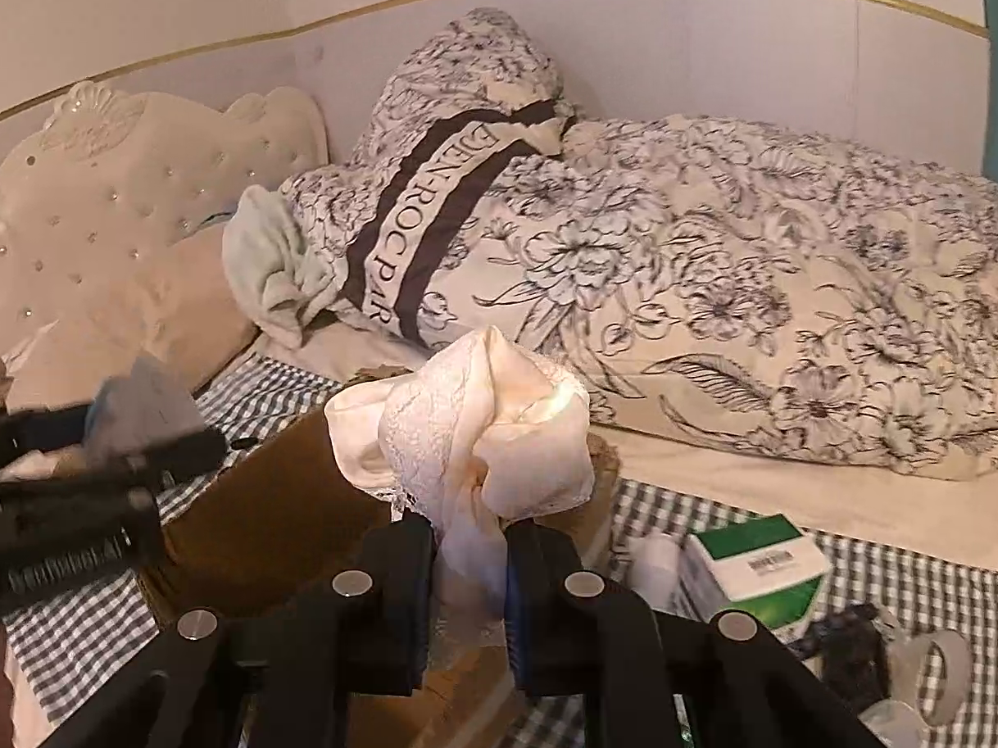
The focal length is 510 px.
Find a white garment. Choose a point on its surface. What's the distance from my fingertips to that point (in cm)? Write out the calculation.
Where the fingertips would meet: at (470, 496), depth ≈ 12.9 cm
White garment: at (477, 440), depth ≈ 10.1 cm
Ahead = object depth - fingertip depth = 10.1 - 12.9 = -2.8 cm
Right of the fingertips ≈ 0.1 cm
Down from the fingertips ≈ -2.0 cm
Total distance = √(ahead² + right² + down²) = √((-2.8)² + 0.1² + (-2.0)²) = 3.4 cm
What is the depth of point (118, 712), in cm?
4.5
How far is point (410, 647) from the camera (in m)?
0.070
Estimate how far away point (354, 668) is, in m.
0.067
